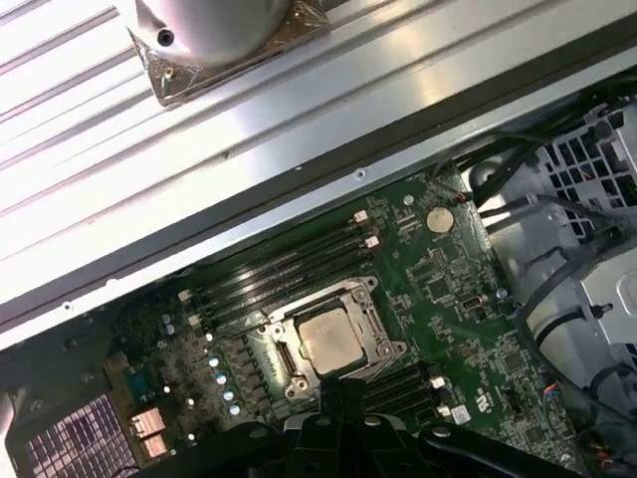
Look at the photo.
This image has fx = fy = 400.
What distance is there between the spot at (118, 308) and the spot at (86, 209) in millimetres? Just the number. 115
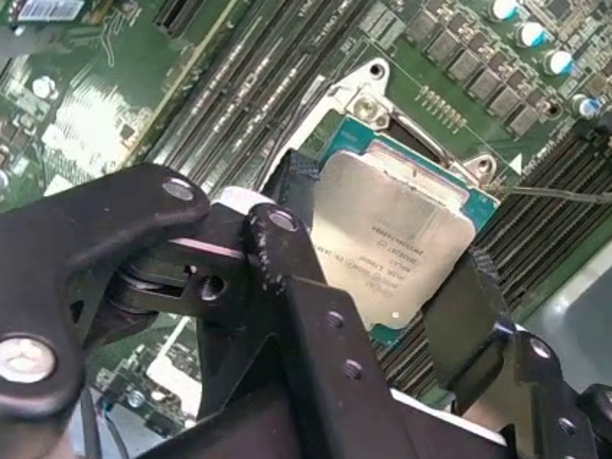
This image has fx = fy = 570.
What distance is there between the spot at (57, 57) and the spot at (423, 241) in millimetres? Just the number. 157
